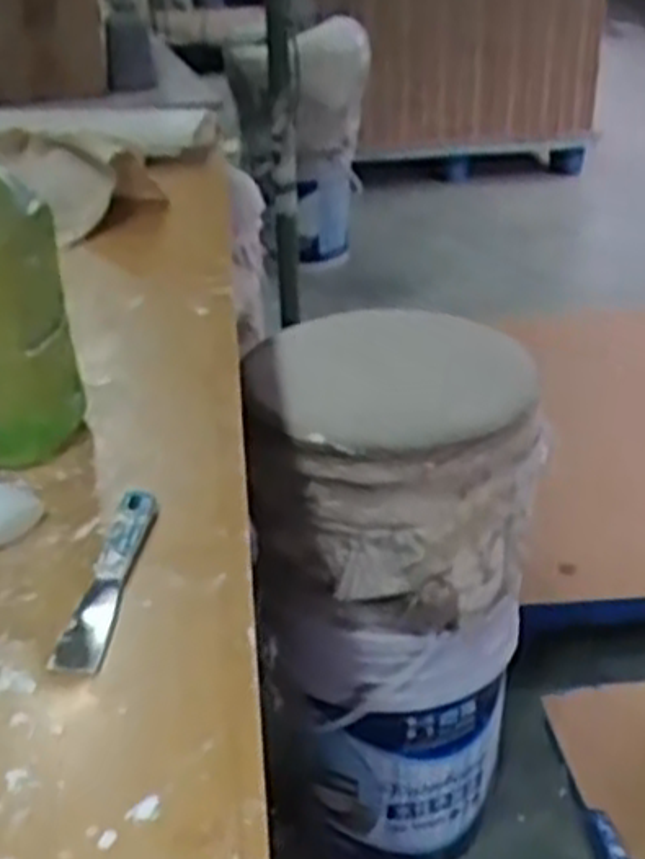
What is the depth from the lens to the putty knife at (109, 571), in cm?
59.6
